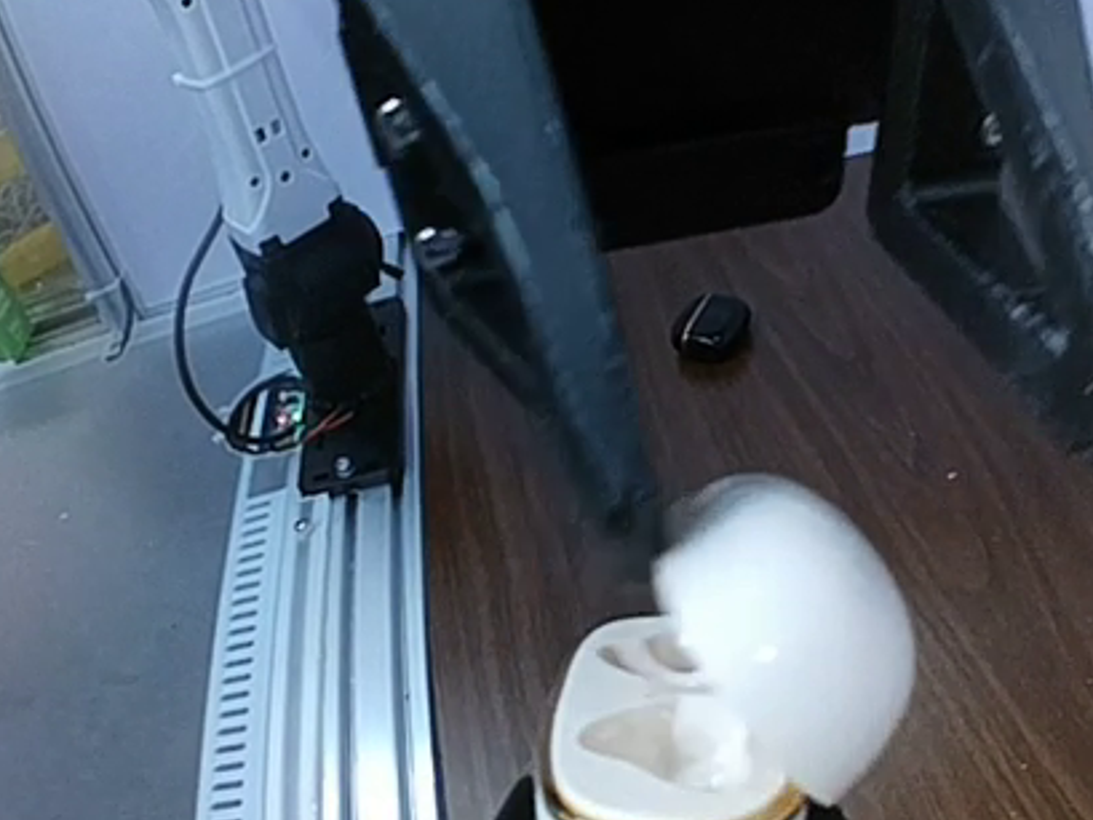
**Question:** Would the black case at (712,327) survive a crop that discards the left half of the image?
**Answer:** yes

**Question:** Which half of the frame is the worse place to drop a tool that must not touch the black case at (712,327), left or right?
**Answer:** right

